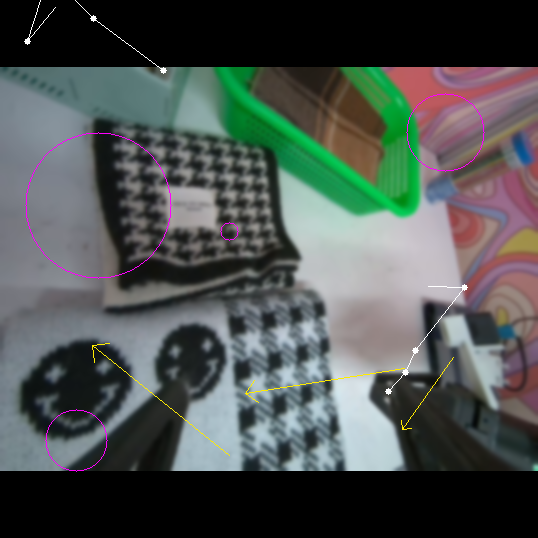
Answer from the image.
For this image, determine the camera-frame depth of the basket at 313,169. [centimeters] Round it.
Approximately 33 cm.
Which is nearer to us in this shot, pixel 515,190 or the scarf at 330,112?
The scarf at 330,112.
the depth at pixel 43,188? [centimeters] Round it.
Approximately 23 cm.
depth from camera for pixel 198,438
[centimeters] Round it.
Approximately 21 cm.
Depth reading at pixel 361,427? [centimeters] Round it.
Approximately 34 cm.
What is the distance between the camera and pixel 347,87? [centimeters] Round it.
Approximately 41 cm.
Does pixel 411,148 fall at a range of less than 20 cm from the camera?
No.
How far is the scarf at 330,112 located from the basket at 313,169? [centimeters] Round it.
Approximately 14 cm.
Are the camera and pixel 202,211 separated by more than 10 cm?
Yes.
